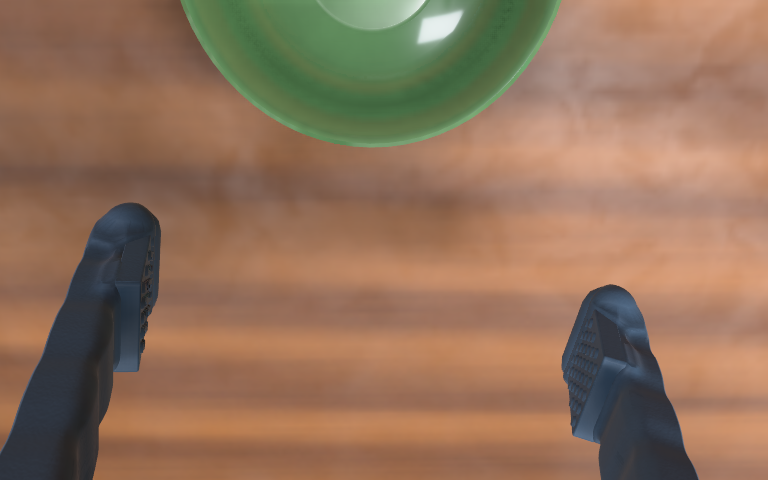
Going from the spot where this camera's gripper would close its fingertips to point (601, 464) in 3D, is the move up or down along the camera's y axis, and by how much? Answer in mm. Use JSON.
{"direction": "down", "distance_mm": 37}

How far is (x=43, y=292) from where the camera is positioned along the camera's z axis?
0.831 feet

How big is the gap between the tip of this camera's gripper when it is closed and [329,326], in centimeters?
9.1

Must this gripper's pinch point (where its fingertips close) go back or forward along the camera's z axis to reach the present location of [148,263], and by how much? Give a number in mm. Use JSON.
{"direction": "back", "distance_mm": 25}

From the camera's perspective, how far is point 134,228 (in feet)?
0.497

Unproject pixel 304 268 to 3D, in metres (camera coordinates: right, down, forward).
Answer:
(-0.034, 0.012, 0.250)

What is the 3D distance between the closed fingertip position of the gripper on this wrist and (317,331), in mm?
94

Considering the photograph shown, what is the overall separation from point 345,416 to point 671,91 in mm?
202

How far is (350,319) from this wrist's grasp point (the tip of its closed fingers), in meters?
0.087

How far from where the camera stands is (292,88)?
0.617 ft

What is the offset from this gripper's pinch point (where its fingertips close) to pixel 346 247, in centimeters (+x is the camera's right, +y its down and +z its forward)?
(-1.2, -1.2, 7.0)

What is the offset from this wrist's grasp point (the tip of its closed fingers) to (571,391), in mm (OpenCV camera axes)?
(56, 27, -14)

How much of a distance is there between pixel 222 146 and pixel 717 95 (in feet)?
0.635

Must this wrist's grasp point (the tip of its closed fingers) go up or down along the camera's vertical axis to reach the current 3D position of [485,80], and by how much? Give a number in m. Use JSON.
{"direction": "up", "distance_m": 0.065}

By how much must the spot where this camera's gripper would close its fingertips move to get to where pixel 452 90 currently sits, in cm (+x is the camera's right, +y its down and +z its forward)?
(2.6, -6.4, 1.2)

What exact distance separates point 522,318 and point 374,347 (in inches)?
2.70

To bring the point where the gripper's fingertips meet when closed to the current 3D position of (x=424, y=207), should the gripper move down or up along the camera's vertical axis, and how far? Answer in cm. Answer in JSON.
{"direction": "up", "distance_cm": 2.9}

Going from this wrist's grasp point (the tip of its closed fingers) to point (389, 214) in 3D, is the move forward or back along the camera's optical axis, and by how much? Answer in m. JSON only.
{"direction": "forward", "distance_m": 0.064}

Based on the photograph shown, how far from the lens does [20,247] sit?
0.245 metres

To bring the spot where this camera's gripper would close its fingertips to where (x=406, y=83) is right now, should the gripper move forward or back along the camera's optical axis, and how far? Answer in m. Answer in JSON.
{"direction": "forward", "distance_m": 0.025}
